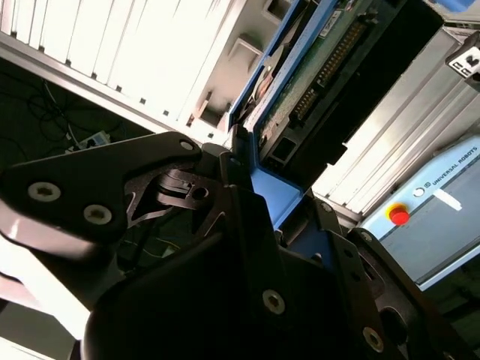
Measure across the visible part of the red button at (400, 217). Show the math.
Physical span: about 3.1 cm
Opposite edges: (392, 209), (406, 222)
Span in pixels = sqrt((406 - 392)^2 + (222 - 209)^2) = 19 px
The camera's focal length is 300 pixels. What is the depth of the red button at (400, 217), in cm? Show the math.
Depth = focal length * physical span / span in pixels = 300 * 3.1 / 19 = 48.9 cm
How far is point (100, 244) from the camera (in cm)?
6.4
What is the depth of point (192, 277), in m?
0.071
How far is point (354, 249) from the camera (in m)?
0.104
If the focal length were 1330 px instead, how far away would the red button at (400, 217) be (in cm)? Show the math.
Depth = focal length * physical span / span in pixels = 1330 * 3.1 / 19 = 217.0 cm
